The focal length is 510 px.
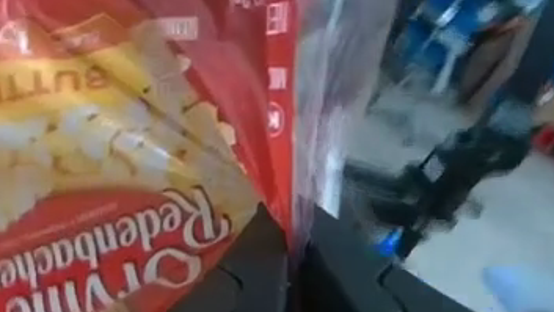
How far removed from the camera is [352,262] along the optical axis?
0.08 metres

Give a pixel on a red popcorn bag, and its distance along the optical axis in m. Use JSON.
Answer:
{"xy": [54, 157], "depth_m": 0.108}

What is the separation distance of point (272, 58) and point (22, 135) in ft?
0.19

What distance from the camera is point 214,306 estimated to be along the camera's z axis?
6.3 centimetres

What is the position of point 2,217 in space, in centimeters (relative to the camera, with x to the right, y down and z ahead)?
(-6.1, 1.4, 10.9)

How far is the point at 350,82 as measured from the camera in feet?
0.35

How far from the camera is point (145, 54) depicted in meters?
0.11

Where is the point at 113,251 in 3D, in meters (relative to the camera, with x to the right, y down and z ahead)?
(-0.036, 0.021, 0.109)

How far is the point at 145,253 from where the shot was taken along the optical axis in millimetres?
109

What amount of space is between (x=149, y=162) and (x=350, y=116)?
4.4 centimetres

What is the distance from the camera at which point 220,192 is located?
10.8 cm

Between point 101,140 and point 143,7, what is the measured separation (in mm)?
30

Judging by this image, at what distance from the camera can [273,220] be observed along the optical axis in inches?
3.64

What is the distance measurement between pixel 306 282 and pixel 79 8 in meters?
0.08

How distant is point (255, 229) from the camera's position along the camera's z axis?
8.8 cm
